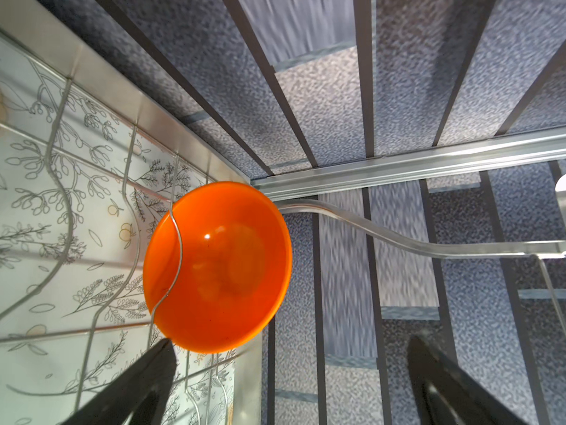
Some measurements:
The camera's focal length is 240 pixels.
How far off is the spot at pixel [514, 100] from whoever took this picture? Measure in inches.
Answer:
Its depth is about 10.8 in.
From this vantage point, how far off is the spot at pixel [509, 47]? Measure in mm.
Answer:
Roughly 214 mm from the viewpoint.
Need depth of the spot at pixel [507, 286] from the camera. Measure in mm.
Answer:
Close to 314 mm.
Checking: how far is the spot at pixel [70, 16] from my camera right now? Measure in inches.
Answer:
It's about 7.3 in away.
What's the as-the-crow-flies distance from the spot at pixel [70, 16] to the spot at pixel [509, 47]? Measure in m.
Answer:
Straight line: 0.371 m.
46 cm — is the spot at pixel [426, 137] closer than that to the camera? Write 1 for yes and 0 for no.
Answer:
1
